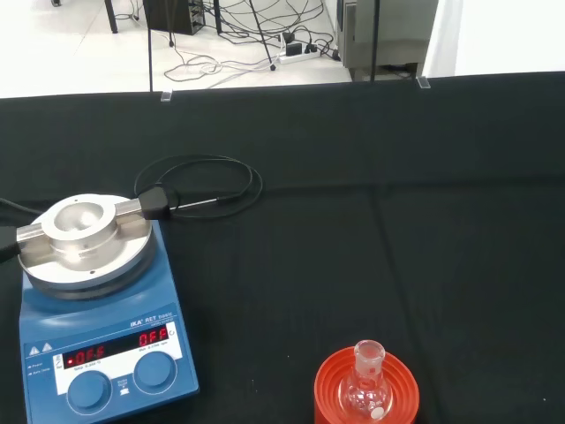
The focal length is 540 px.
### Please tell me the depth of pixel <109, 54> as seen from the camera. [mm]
2982 millimeters.

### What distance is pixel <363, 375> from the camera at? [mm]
476 millimeters.

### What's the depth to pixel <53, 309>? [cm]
55.7 centimeters.

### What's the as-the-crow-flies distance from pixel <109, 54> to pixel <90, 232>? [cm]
269.1 centimeters.

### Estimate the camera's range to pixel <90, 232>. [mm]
559 millimeters.

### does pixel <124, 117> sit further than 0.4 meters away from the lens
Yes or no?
Yes.

